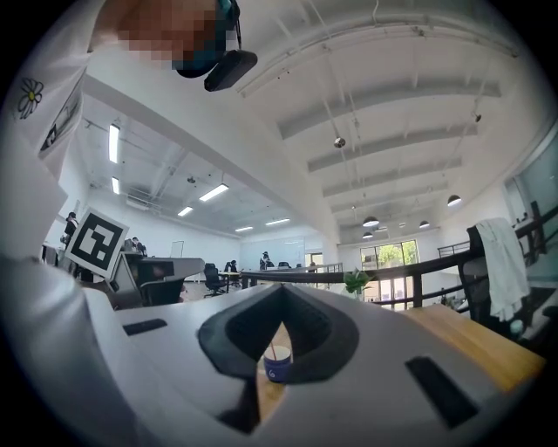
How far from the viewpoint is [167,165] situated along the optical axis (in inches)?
110.33

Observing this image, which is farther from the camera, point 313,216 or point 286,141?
point 313,216

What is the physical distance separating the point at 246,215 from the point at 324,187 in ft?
13.108

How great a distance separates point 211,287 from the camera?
325.7 centimetres

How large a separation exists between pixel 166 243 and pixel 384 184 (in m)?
9.072

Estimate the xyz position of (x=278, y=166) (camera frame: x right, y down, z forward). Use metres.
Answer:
(-0.038, -0.941, 2.202)

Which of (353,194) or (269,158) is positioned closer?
(269,158)

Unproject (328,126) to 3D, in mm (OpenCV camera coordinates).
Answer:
(980, -1943, 2299)

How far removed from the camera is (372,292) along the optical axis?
5.814 m

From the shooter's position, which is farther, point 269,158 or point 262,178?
point 269,158

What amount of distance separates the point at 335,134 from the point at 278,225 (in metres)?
4.665

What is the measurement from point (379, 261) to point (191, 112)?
7721 mm

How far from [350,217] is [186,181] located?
708.6 centimetres

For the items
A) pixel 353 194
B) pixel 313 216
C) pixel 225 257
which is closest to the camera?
pixel 313 216

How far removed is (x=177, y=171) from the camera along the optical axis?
128.13 inches

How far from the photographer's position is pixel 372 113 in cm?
182.9

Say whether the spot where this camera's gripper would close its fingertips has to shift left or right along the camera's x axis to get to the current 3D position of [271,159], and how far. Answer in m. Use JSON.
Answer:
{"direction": "left", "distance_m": 0.143}

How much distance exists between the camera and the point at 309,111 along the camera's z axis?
200.6 cm

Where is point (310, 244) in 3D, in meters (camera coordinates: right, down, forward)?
(1.357, 1.073, 5.813)

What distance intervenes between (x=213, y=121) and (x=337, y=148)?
288.0cm

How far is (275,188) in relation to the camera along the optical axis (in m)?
2.013

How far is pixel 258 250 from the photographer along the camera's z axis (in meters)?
6.327

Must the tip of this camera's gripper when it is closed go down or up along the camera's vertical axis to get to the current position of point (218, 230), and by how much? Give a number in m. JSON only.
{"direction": "down", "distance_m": 0.443}

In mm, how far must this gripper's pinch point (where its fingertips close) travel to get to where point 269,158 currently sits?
2175

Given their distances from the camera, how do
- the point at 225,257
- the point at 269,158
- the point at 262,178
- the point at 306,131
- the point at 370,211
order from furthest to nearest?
the point at 225,257, the point at 370,211, the point at 306,131, the point at 269,158, the point at 262,178

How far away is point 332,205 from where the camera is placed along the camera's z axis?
18.162 feet

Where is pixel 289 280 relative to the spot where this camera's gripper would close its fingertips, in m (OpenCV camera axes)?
(0.085, 0.463, 0.959)
